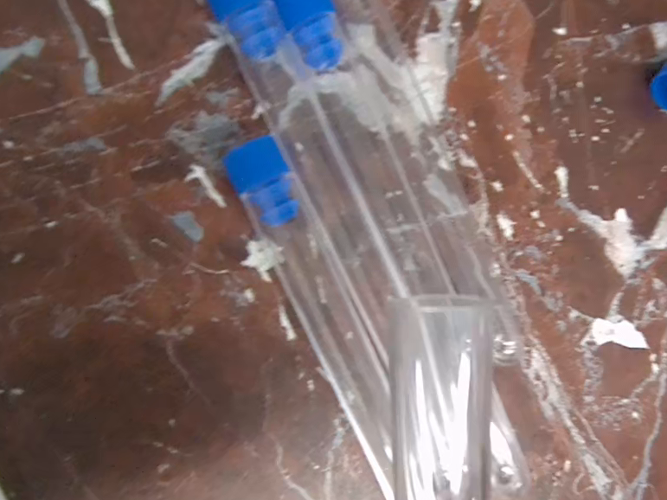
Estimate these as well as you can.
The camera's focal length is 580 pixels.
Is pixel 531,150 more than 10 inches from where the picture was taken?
no
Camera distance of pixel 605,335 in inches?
7.9 inches
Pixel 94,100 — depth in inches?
6.6 inches
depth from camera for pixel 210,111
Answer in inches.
6.9 inches
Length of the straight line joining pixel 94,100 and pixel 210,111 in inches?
1.1 inches
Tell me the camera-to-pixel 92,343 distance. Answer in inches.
6.4 inches
